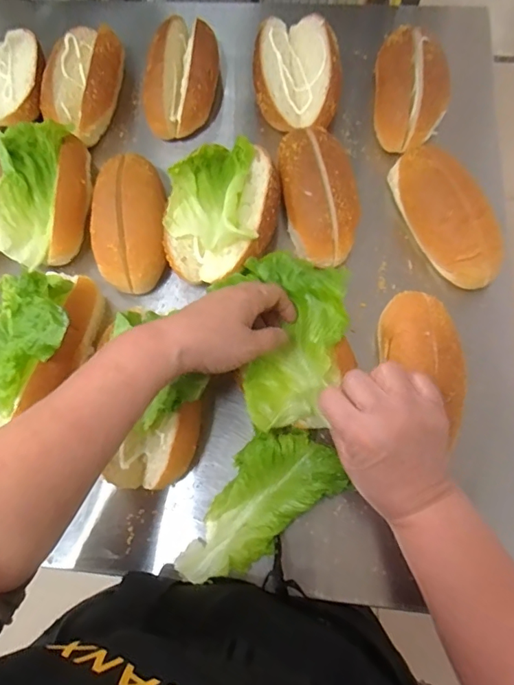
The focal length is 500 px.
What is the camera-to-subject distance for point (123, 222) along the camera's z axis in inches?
18.61

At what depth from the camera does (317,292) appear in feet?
1.377

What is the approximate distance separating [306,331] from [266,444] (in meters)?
0.104

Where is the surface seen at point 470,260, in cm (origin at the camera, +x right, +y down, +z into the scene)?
(20.0, -7.7, 46.7)

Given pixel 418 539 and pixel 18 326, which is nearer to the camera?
pixel 418 539

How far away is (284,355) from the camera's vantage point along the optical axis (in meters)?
0.436

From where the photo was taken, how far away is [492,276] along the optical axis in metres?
0.475

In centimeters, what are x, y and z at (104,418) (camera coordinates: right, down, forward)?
(-9.2, 4.6, 29.8)

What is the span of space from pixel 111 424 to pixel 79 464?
29 millimetres

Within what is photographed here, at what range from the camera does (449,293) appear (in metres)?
0.496

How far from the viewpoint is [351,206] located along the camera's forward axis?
0.477 meters

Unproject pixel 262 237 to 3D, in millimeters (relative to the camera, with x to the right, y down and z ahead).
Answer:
(5, -99, 466)

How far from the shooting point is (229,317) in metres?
0.366

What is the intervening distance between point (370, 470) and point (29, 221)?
0.411m

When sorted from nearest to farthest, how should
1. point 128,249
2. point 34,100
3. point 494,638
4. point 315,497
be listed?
1. point 494,638
2. point 315,497
3. point 128,249
4. point 34,100

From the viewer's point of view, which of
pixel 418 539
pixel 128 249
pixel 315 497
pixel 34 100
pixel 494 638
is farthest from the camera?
pixel 34 100

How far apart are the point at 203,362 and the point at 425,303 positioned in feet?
0.725

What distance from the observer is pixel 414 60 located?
0.530 metres

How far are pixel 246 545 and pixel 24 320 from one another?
269 millimetres

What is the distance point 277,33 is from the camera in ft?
1.909

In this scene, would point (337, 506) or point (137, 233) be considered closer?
point (337, 506)

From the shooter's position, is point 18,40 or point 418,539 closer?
point 418,539

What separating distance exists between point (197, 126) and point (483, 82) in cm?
34.3
